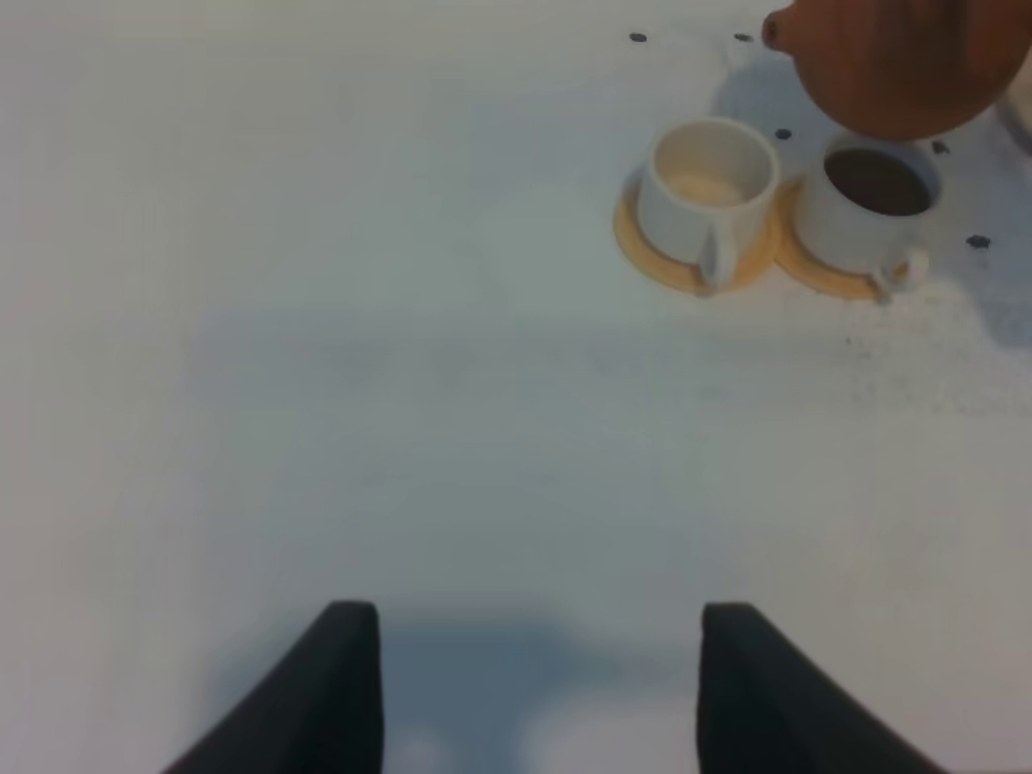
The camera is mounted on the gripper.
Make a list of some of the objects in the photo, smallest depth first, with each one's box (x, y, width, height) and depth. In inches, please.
1. brown clay teapot: [764, 0, 268, 140]; 12.7 in
2. white ceramic mug: [795, 134, 147, 161]; 15.9 in
3. round cork coaster: [613, 182, 171, 113]; 16.5 in
4. round cork coaster: [774, 179, 108, 121]; 16.9 in
5. white ceramic mug: [637, 118, 143, 171]; 16.9 in

